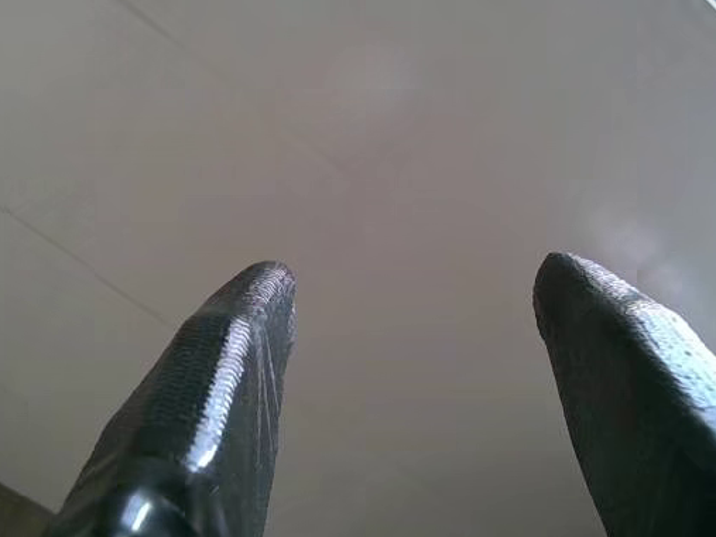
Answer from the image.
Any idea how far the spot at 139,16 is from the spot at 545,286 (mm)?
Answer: 391
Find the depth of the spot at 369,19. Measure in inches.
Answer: 13.9
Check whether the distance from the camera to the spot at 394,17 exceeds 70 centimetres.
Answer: No
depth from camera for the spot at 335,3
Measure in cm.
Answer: 35.3
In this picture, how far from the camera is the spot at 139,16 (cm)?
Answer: 39.2
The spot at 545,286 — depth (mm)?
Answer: 99
